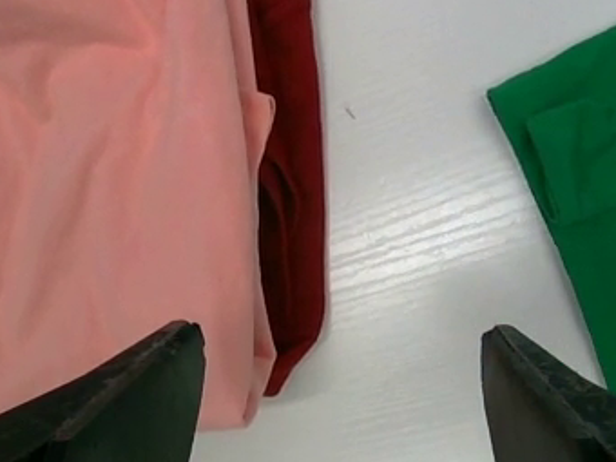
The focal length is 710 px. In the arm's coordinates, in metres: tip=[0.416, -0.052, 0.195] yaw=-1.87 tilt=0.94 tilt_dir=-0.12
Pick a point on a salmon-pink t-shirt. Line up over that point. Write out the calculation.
Salmon-pink t-shirt: at (19, 138)
Where the gripper would land: (449, 301)
Gap right in the picture: about -0.192 m
Gap up in the picture: about 0.077 m
Picture right, in the arm's axes = (cos(yaw), sin(yaw)) = (cos(-1.87), sin(-1.87)) = (-0.295, -0.956)
Picture up, in the arm's axes = (-sin(yaw), cos(yaw)) = (0.956, -0.295)
Move = gap right * picture right + gap up * picture up = -0.192 * (-0.295, -0.956) + 0.077 * (0.956, -0.295) = (0.130, 0.161) m
Target = tip + move = (0.416, -0.052) + (0.130, 0.161) = (0.546, 0.109) m
Distance to move = sqrt(0.130^2 + 0.161^2) = 0.207 m
Already lined up (within 0.02 m)? 0.207 >= 0.02, so no
